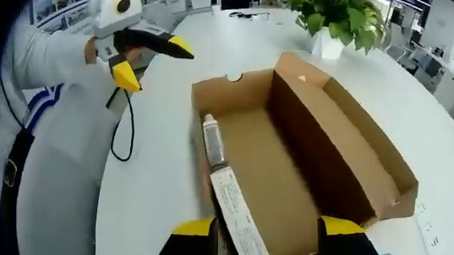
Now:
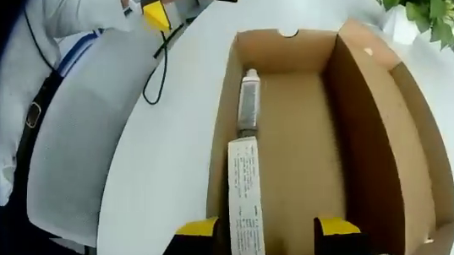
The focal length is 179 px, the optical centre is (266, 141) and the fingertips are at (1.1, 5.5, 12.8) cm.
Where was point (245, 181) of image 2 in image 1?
[232, 200]
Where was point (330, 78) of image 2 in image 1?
[274, 108]
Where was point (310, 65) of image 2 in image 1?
[256, 100]
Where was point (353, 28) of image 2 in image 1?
[286, 61]
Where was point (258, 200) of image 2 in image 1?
[247, 211]
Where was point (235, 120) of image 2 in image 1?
[206, 159]
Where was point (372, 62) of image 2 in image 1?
[306, 86]
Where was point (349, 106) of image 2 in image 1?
[295, 126]
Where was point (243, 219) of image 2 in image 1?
[240, 229]
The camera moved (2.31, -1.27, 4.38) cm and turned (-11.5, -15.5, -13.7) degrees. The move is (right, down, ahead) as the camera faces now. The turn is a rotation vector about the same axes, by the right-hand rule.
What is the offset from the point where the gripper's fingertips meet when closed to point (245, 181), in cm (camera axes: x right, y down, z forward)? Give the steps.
In image 1: (232, 200)
Lens distortion: too large to triangulate
Estimated depth: about 14.7 cm
Right of the camera = (x - centre x) * depth / focal length = (245 - 266) * 14.7 / 179 = -1.7 cm
Down from the camera = (y - centre y) * depth / focal length = (181 - 141) * 14.7 / 179 = 3.3 cm
Offset = (right, down, depth) - fingertips = (-1.7, 3.3, 14.7) - (1.1, 5.5, 12.8) = (-2.8, -2.2, 1.9) cm
If I closed now, would that point be between the fingertips? no
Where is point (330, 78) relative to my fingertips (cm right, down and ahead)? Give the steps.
In image 1: (274, 108)
Lens distortion: too large to triangulate
Estimated depth: about 26.0 cm
Right of the camera: about 10.3 cm
Down from the camera: about -10.1 cm
Offset = (right, down, depth) - fingertips = (10.3, -10.1, 26.0) - (1.1, 5.5, 12.8) = (9.2, -15.6, 13.2) cm
If I closed now, would that point be between the fingertips? no
